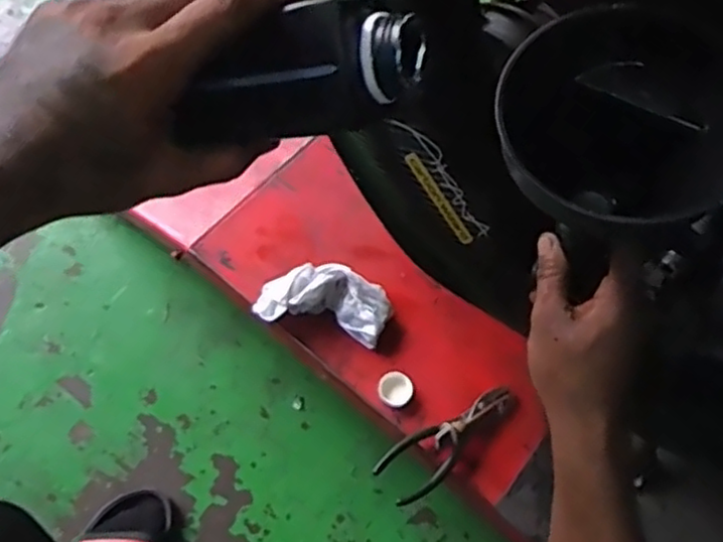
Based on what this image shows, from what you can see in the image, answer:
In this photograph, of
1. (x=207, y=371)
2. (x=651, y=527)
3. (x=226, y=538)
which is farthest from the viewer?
(x=207, y=371)

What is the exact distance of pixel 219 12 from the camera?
282 mm

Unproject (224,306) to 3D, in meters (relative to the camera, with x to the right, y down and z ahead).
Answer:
(-0.203, 0.053, 1.023)

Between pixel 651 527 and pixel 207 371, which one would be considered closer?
pixel 651 527

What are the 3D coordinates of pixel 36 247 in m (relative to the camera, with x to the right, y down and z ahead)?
(-0.489, -0.036, 1.040)

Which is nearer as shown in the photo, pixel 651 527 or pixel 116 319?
pixel 651 527

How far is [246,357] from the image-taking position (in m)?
0.99

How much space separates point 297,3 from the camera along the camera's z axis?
0.958 ft

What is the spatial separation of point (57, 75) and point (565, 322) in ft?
1.08

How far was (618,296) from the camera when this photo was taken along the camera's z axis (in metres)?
0.45

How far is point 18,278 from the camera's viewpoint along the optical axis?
1025mm

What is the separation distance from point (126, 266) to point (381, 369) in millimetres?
446

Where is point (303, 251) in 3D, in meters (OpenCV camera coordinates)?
(-0.077, -0.026, 0.922)

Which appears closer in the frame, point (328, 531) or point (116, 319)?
point (328, 531)

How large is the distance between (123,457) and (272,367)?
23.0 cm

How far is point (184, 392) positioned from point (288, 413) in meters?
0.15

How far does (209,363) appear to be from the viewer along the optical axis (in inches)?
38.64

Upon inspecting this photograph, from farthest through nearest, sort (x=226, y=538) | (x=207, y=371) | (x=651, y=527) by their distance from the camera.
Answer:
(x=207, y=371), (x=226, y=538), (x=651, y=527)

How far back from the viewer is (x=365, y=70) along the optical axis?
29.7 cm

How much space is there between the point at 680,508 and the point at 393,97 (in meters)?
0.68

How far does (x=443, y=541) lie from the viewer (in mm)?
895

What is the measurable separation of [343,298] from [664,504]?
44.0 cm

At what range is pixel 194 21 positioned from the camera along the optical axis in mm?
280
